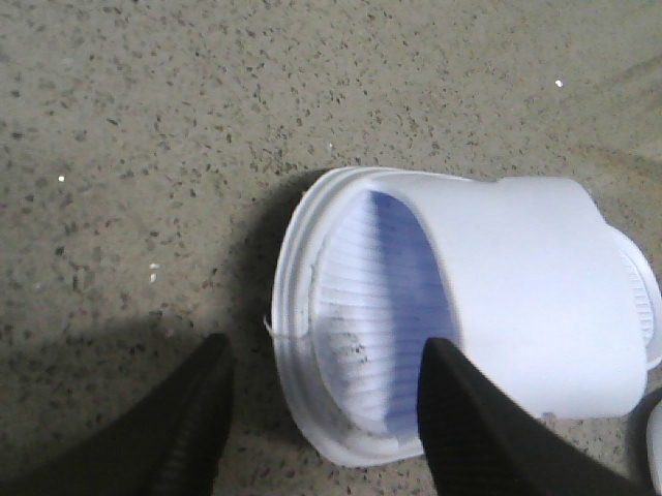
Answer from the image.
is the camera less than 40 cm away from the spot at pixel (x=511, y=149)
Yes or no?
Yes.

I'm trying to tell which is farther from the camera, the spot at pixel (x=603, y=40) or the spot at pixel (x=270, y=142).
The spot at pixel (x=603, y=40).

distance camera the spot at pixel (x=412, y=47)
24.8 cm.

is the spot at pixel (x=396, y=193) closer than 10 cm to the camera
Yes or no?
No.

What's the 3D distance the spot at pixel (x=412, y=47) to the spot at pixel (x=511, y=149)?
8.0 cm.

